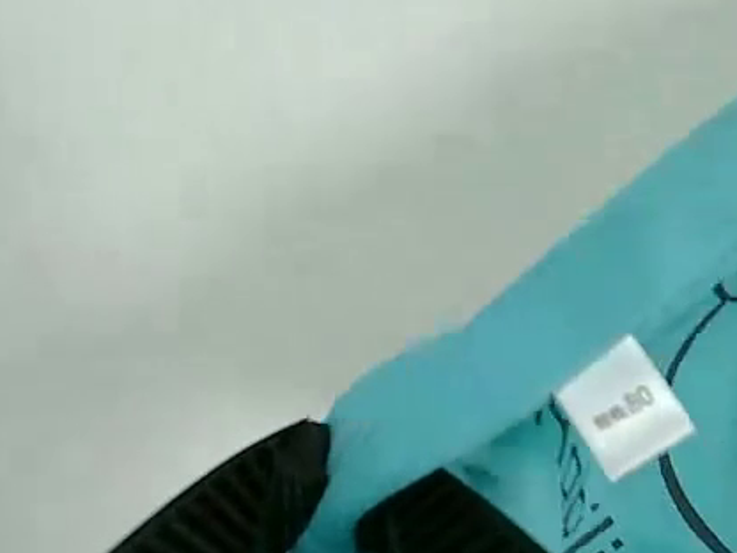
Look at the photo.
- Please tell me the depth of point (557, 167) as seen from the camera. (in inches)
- The camera sees point (557, 167) at a depth of 8.9 in.
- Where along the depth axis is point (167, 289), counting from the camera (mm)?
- From the lens, point (167, 289) is about 253 mm away.
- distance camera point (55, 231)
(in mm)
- The distance from the camera to point (55, 231) is 264 mm.
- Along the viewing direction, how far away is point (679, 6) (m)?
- The z-distance from the camera to point (679, 6) is 0.221 m.
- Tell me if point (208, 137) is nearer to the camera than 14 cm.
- No.
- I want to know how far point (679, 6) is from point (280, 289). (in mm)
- The actual distance between point (679, 6) and point (280, 289) is close to 136 mm.
